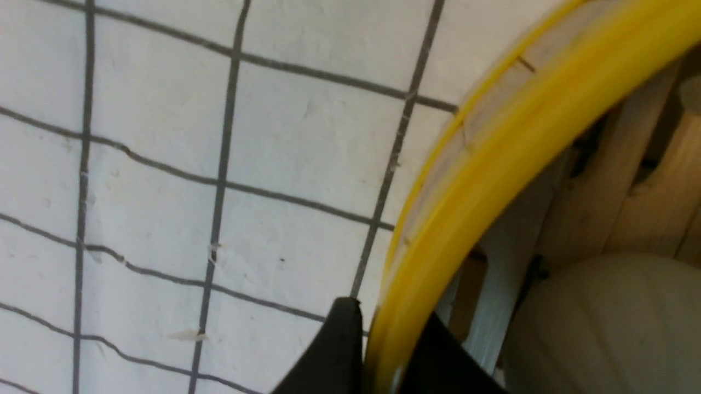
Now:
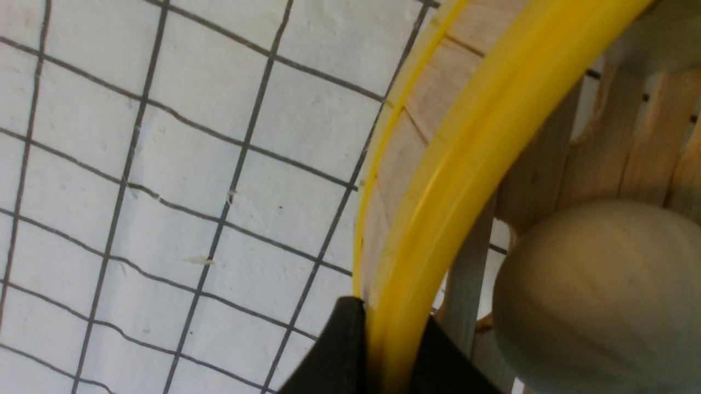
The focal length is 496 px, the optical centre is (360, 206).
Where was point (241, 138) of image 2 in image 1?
[213, 174]
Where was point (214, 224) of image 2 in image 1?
[199, 290]
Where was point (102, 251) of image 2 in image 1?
[70, 331]
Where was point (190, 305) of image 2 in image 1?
[187, 390]
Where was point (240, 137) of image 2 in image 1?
[211, 174]
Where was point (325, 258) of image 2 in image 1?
hidden
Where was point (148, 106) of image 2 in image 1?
[92, 145]
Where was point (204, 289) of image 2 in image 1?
[200, 370]
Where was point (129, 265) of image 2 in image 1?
[107, 345]
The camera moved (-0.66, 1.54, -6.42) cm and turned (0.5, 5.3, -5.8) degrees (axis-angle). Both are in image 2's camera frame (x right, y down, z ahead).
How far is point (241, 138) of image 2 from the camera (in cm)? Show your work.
Match in image 1: (213, 174)
Lens distortion: small
Corrected for the turn = (213, 174) rotated by (-0.5, -5.3, 5.8) degrees = (166, 160)
Shift in x = 166 - 241 = -75 px
Pixels from centre = 166 - 360 = -194 px
Depth = (focal length * move right - pixels from centre * move ahead) / shift = (496 * (-0.66) - (-194) * (-6.42)) / (-75) = (-327.36 - 1245.48) / (-75) = -1572.84 / (-75) = 21.0 cm
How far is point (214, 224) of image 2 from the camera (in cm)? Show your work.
Match in image 1: (199, 290)
Lens distortion: small
Corrected for the turn = (199, 290) rotated by (-0.5, -5.3, 5.8) degrees = (138, 278)
Shift in x = 138 - 214 = -76 px
Pixels from centre = 138 - 360 = -222 px
Depth = (focal length * move right - pixels from centre * move ahead) / shift = (496 * (-0.66) - (-222) * (-6.42)) / (-76) = (-327.36 - 1425.24) / (-76) = -1752.6 / (-76) = 23.1 cm
